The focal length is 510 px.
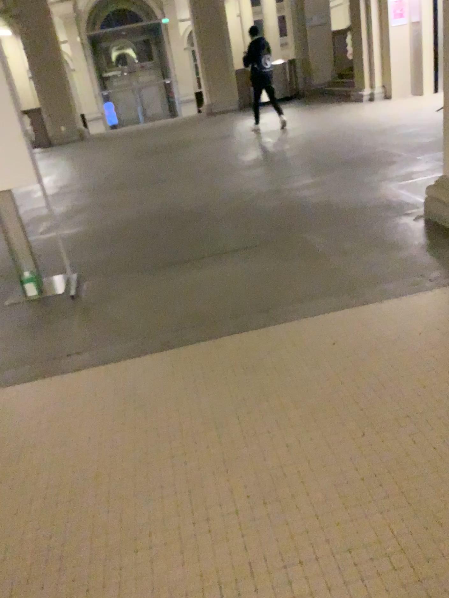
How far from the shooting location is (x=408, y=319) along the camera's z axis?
2.37 metres

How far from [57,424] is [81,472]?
13.7 inches

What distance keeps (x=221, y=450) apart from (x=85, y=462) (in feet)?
1.63

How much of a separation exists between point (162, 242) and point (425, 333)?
2401 mm

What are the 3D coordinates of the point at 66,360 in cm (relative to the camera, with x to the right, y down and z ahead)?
(-80, 31, 261)

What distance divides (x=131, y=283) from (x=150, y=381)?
1.29m

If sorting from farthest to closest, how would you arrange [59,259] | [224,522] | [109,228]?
1. [109,228]
2. [59,259]
3. [224,522]

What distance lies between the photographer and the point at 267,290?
2945mm

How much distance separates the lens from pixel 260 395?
80.5 inches

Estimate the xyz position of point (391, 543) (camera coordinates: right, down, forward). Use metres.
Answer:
(0.44, 0.65, 1.36)

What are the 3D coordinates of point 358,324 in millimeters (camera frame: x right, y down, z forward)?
(630, 118, 2419)

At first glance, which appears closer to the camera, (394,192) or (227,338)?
(227,338)

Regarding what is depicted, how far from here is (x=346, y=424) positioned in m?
1.81

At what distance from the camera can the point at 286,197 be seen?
470 cm

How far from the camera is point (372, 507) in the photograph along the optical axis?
4.83ft

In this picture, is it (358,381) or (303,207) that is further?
(303,207)

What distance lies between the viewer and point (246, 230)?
13.2 feet

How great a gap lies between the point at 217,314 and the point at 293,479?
50.8 inches

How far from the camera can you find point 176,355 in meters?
2.46

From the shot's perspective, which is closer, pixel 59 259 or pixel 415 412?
pixel 415 412

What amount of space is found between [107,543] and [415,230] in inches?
110

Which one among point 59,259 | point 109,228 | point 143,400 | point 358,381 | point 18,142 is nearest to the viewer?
point 358,381

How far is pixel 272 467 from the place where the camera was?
1678 millimetres
